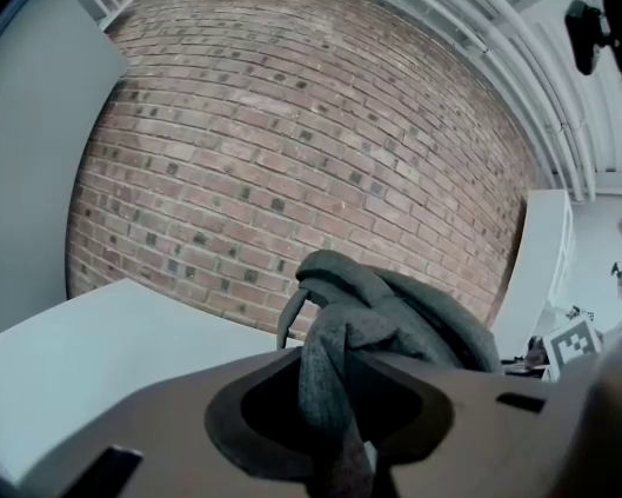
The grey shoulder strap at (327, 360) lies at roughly 8 centimeters from the camera.
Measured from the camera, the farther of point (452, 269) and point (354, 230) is point (452, 269).
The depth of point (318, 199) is 54 centimeters.
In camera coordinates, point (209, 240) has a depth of 51 centimeters.
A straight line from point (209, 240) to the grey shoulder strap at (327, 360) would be 54 centimeters long.
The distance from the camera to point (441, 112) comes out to 56 centimeters.
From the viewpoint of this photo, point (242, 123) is 48 centimeters away.
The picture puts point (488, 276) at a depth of 71 centimeters.
